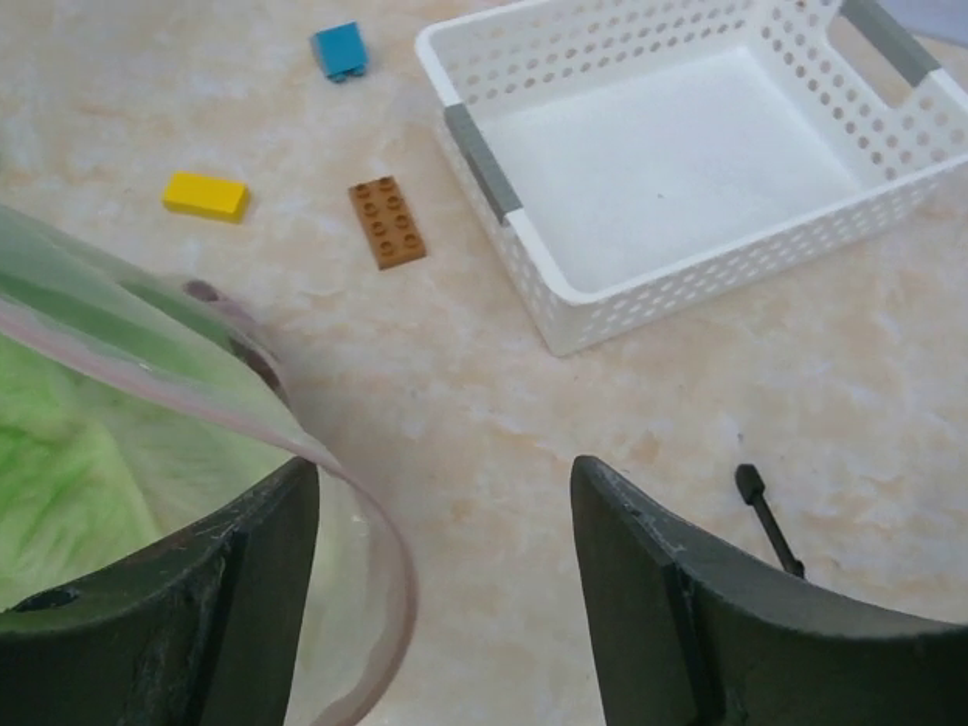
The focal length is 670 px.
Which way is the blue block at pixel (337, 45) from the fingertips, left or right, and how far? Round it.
Looks like 9 cm left.
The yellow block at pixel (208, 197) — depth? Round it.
Maybe 43 cm.
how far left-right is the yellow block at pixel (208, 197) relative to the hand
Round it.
Something like 16 cm left.
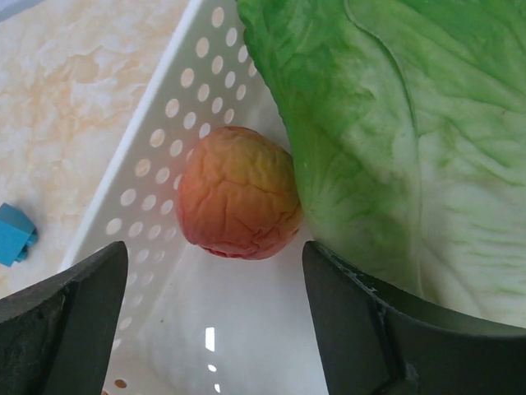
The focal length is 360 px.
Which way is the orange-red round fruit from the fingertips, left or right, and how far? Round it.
Looks like 1 cm right.
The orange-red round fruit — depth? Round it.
Maybe 14 cm.
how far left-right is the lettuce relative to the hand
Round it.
Something like 5 cm right.
